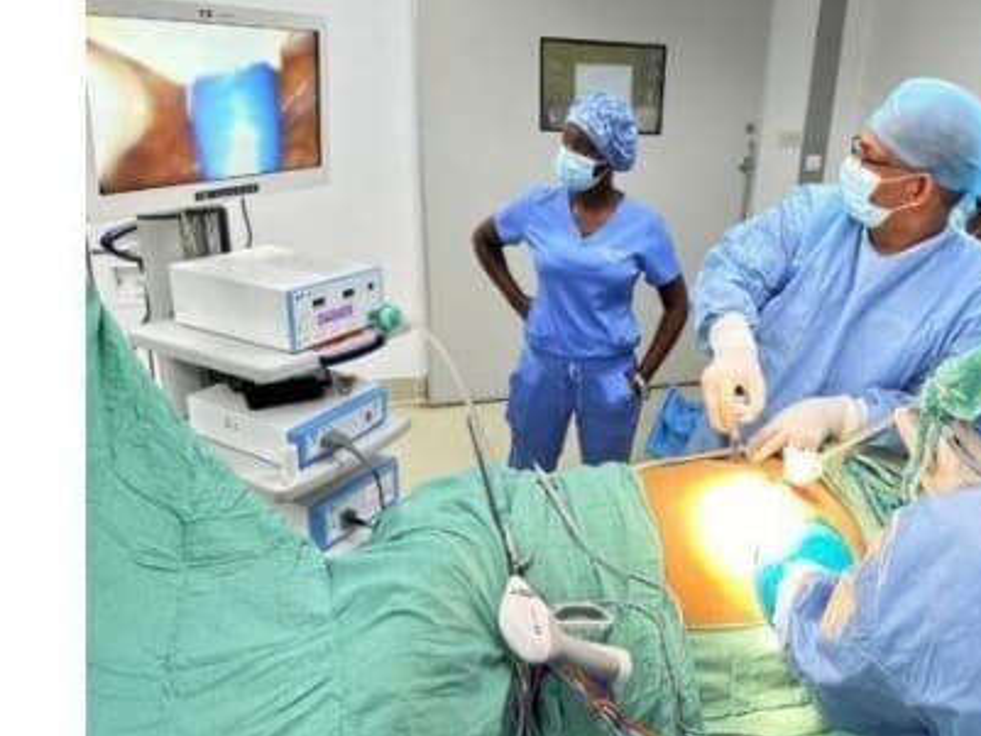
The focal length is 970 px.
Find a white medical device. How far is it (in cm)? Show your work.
Position in the image: (275, 297)
Edge pixels: (172, 292), (380, 301)
Apparent size = sqrt((380 - 172)^2 + (301 - 292)^2) = 208 px
Real size: about 37.0 cm
Distance from the camera = focal length * real size / apparent size = 970 * 37.0 / 208 = 172.5 cm
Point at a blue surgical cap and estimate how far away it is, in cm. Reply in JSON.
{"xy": [945, 135], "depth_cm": 187.5}
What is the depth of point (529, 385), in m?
2.562
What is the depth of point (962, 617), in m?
1.034
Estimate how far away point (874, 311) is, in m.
1.910
